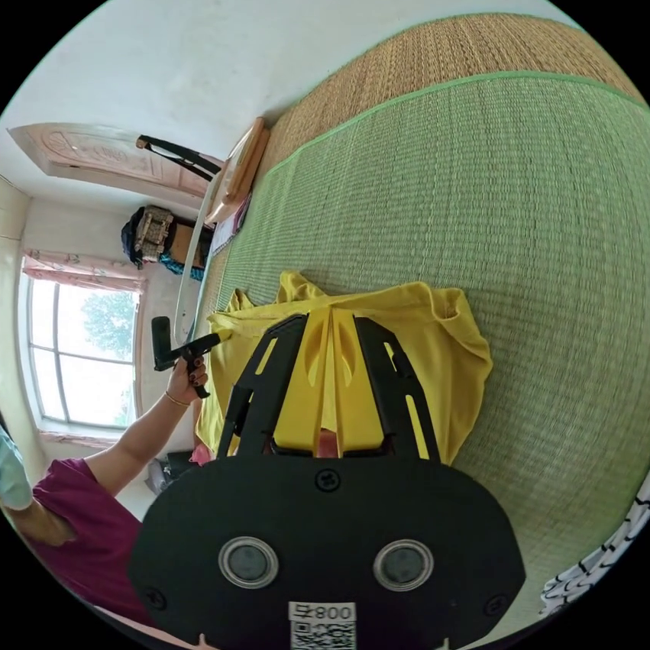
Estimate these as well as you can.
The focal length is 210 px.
Let me know the depth of the spot at (490, 211). [millimeters] Number only. -> 120
need distance the spot at (294, 208) to the spot at (226, 231)
[millimeters] Number only. -> 394
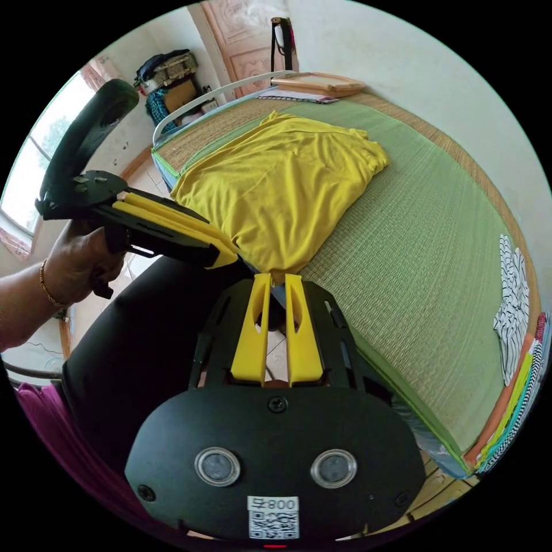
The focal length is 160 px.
Let me know the depth of the spot at (355, 314). [millimeters] Number only. -> 197
need distance the spot at (397, 398) to the spot at (355, 314)
[millimeters] Number only. -> 159
